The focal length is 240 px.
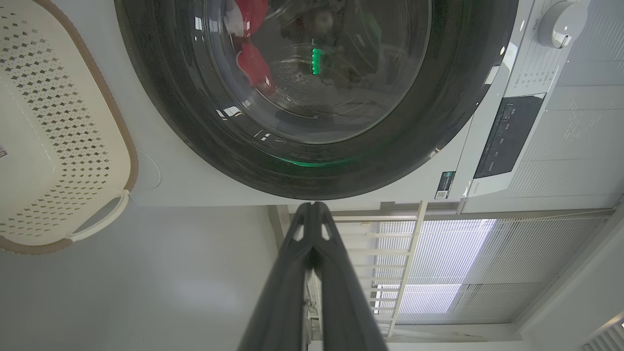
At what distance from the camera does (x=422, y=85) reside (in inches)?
12.83

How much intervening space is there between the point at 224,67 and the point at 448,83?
0.335 metres

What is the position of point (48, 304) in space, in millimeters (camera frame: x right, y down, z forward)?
(-469, 237, 396)

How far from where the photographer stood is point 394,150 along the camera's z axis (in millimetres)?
371

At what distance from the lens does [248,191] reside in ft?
1.595

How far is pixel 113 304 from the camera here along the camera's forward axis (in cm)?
53.3

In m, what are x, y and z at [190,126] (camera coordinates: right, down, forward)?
(-0.180, -0.068, 0.357)

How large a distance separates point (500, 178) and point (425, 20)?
0.319m

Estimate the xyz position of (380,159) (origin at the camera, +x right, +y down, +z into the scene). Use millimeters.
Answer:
(112, -20, 385)

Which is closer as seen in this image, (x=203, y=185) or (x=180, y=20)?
(x=180, y=20)

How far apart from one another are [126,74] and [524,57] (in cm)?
57.0

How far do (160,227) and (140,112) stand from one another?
0.432 meters

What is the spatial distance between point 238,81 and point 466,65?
0.339 m

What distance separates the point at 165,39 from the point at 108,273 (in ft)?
1.750

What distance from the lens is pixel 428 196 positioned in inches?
17.73

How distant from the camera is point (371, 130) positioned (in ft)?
1.303

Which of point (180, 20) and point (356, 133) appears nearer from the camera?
point (180, 20)

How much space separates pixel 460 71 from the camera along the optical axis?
0.285 m

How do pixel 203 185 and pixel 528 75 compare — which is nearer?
pixel 528 75

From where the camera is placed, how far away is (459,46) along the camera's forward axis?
274 millimetres

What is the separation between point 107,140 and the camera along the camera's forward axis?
0.393 m
